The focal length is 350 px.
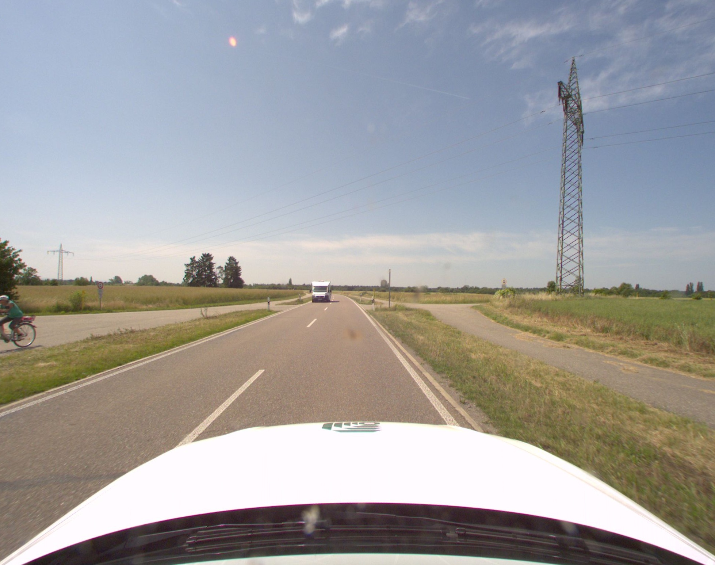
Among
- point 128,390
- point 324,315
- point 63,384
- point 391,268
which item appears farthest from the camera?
point 391,268

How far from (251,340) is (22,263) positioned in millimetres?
29548

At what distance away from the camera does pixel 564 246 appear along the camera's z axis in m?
42.8

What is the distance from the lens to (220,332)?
13.0m

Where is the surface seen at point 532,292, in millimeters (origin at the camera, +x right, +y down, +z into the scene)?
(16670, 996, 34269)

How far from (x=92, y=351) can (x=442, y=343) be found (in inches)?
363

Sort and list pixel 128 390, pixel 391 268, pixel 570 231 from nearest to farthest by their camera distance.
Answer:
pixel 128 390, pixel 391 268, pixel 570 231

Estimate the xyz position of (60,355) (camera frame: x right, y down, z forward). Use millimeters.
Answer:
(-7315, 1791, 8463)

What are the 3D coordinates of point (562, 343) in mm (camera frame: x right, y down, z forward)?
(6412, 1883, 11268)

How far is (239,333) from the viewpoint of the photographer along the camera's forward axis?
41.5 feet

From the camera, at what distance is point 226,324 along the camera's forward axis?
1528cm

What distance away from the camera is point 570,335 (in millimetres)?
11740

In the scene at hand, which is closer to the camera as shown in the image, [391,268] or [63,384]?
[63,384]

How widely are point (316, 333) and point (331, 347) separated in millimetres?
2976

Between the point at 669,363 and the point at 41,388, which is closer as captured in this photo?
the point at 41,388

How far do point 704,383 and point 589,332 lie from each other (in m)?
6.61

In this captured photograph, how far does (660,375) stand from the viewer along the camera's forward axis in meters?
6.89

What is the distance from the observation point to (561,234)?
41.3 metres

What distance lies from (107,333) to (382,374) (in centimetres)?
1232

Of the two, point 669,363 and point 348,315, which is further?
point 348,315

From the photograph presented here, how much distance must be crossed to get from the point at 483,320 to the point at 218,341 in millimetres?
13704

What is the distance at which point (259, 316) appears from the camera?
1969 cm

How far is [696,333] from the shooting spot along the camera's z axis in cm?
984
